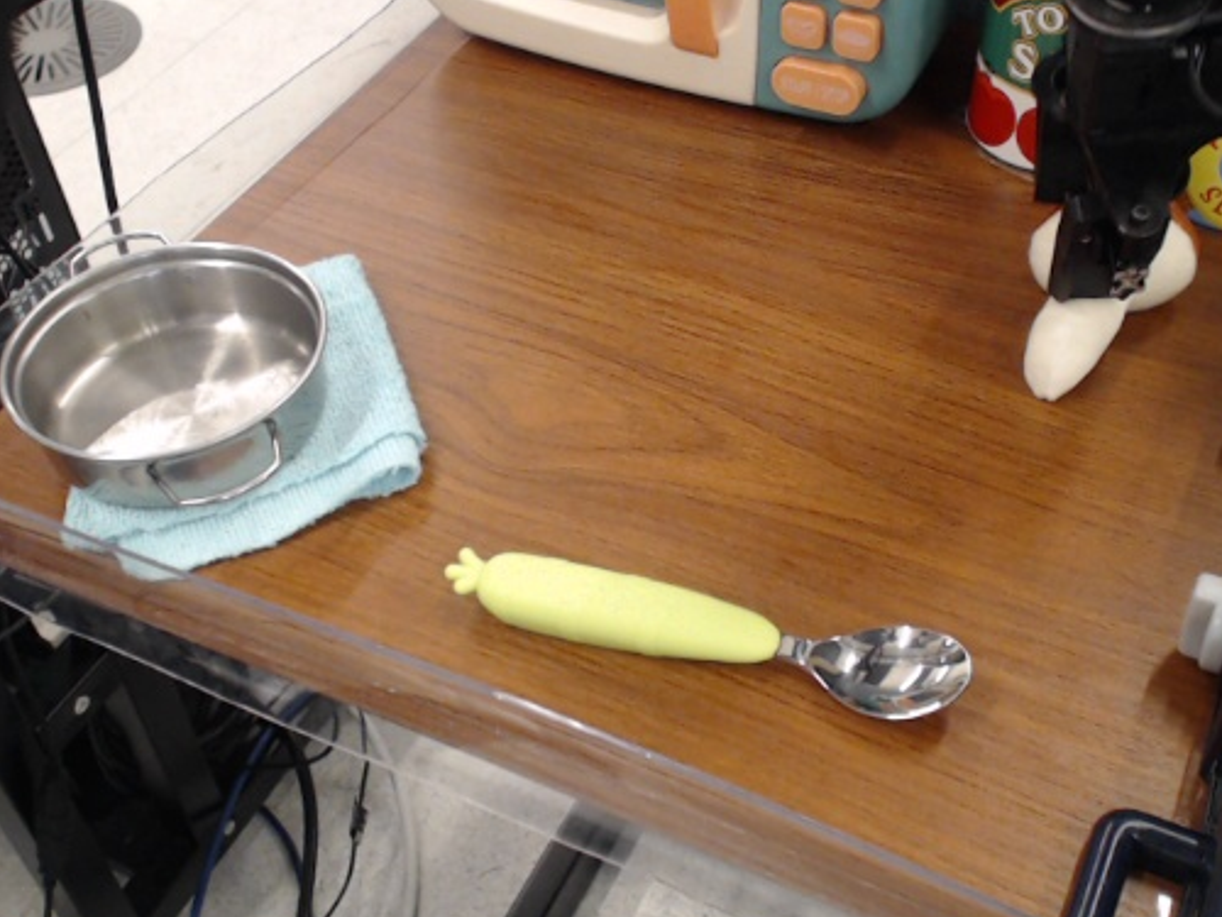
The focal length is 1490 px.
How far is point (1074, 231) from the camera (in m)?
0.44
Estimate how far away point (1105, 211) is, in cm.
43.5
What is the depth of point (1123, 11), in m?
0.40
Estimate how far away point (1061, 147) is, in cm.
48.8
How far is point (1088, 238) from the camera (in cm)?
44.0
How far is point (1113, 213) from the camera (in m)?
0.42
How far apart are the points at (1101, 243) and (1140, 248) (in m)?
0.02
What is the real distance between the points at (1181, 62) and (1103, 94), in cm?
2.2
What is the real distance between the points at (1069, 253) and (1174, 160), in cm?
4.1
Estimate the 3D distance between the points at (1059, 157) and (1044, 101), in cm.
2.7
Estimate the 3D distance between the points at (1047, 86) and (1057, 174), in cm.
4.0
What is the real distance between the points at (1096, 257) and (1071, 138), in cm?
5.7
